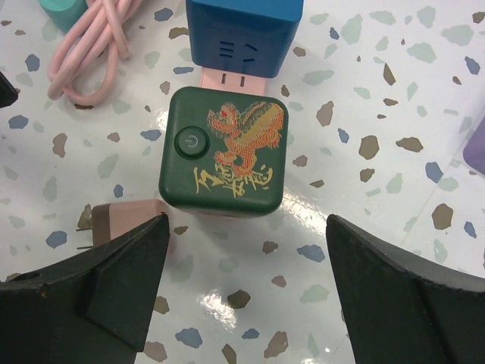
Width-wise, the dark green cube at (224, 149) comes in at 0.054 metres.
From the camera's viewpoint, the closer of the dark green cube at (224, 149) and the blue cube at (245, 37) is the dark green cube.
